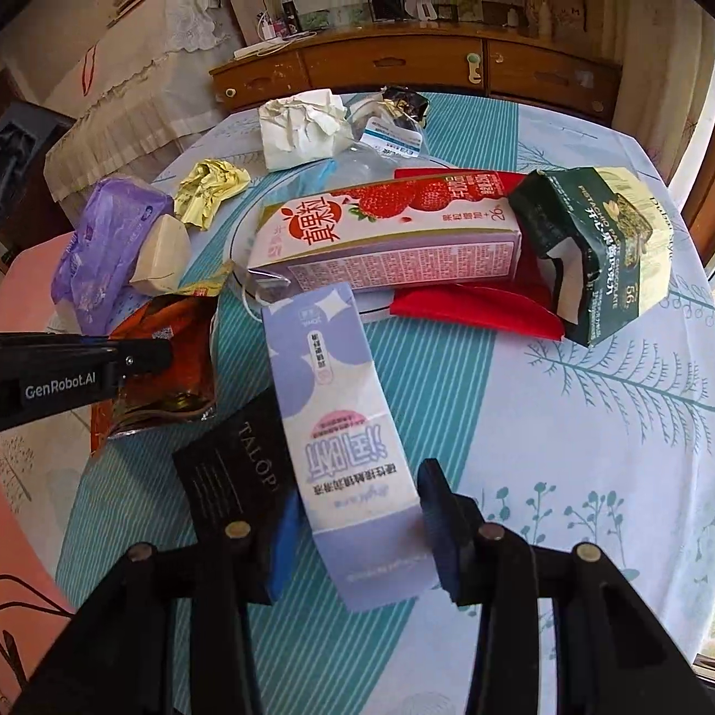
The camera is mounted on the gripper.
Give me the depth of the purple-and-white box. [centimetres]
Somewhere near 10.7 cm.
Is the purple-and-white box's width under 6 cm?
yes
